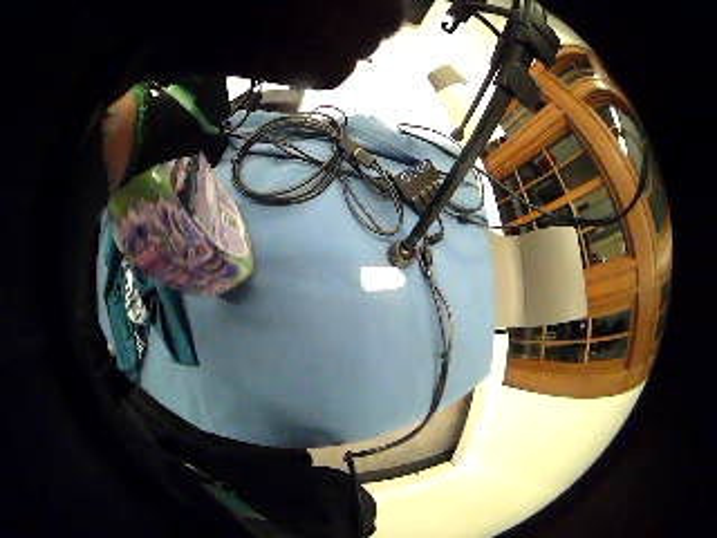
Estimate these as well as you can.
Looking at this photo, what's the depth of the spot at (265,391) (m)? 0.136
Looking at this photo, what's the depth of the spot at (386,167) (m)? 0.238
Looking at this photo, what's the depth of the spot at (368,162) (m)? 0.189
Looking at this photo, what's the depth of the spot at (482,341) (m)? 0.226
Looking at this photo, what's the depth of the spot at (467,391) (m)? 0.203
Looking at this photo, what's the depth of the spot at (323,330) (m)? 0.170
